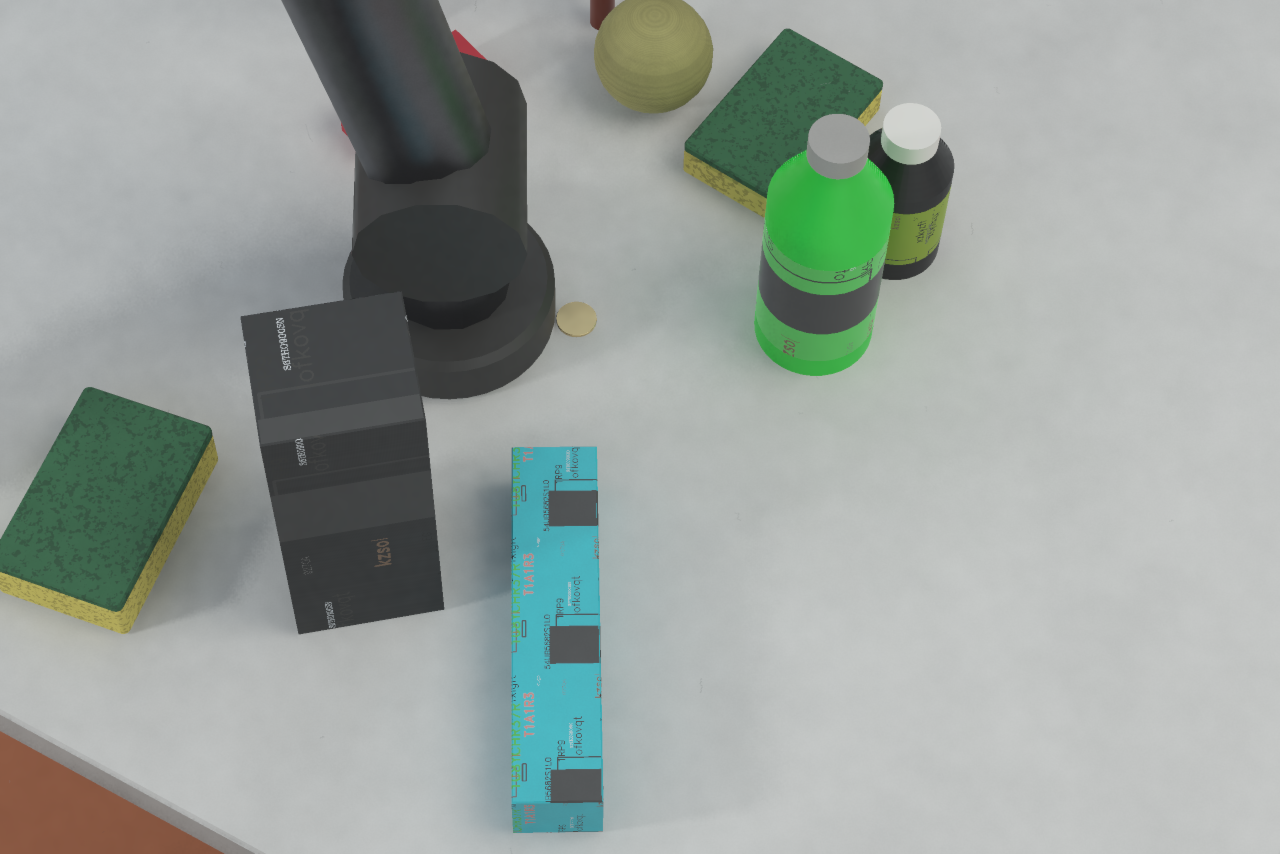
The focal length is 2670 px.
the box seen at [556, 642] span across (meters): 0.04
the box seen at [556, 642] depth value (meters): 1.30
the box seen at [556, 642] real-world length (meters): 0.20
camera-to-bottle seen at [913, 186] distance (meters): 1.39
